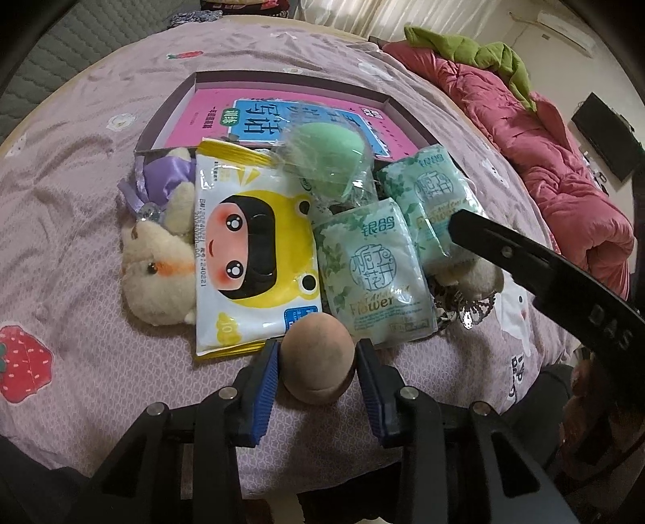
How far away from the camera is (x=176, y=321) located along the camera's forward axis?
101 mm

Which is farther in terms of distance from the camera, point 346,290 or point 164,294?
point 346,290

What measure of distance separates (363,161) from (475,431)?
5.11 inches

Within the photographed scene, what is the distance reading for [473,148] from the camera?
388 millimetres

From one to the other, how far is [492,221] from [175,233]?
0.153 metres

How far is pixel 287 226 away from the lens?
131 mm

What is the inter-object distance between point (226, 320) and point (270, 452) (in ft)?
0.242

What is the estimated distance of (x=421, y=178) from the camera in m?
0.133

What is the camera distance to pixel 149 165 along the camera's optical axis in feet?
0.339

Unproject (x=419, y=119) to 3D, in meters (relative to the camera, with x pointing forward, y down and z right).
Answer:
(0.342, -0.287, 0.175)

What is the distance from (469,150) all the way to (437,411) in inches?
19.42

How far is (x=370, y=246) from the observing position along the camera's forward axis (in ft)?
0.412

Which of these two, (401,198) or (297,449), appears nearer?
(297,449)

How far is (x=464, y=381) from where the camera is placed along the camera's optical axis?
0.493ft

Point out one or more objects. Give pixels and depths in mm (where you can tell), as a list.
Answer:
- bed (81, 242)
- yellow cartoon-face wipes pack (252, 258): 118 mm
- round tan foam ball (317, 357): 95 mm
- flat green flower-print tissue pack (373, 274): 122 mm
- purple bow (167, 175): 103 mm

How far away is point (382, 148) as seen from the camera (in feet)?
0.802

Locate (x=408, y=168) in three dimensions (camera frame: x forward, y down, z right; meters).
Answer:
(0.139, -0.072, 0.057)

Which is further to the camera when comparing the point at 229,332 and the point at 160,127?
the point at 160,127
